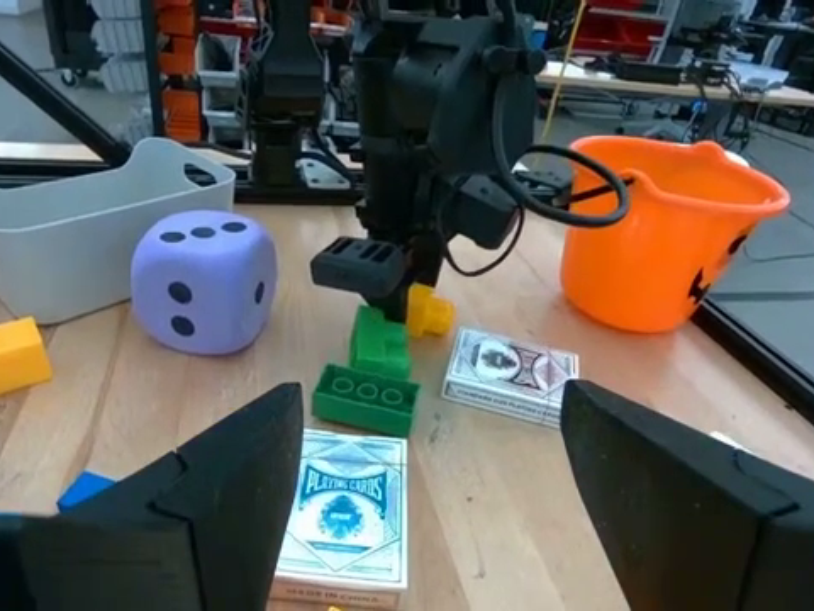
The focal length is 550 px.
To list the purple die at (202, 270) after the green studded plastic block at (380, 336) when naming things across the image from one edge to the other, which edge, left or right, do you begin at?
right
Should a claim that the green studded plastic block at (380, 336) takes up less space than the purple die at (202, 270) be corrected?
no
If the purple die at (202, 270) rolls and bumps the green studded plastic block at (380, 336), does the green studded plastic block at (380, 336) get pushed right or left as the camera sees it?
right
